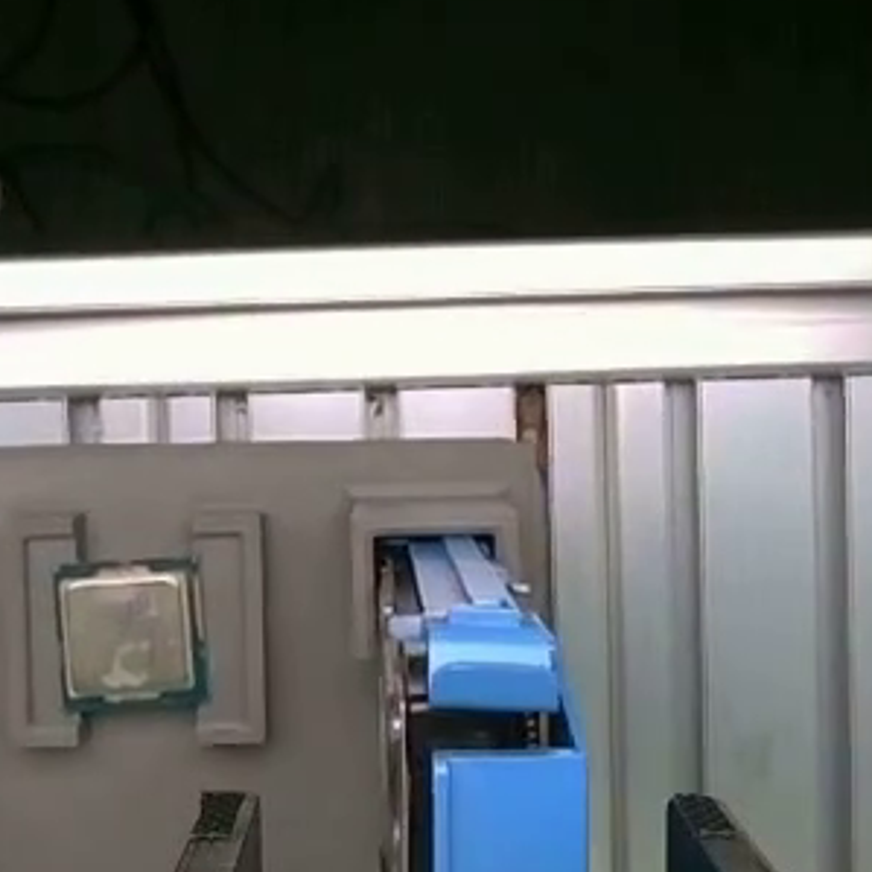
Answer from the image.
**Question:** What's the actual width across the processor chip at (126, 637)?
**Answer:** 3.5 cm

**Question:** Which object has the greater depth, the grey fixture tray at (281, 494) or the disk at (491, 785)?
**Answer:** the grey fixture tray

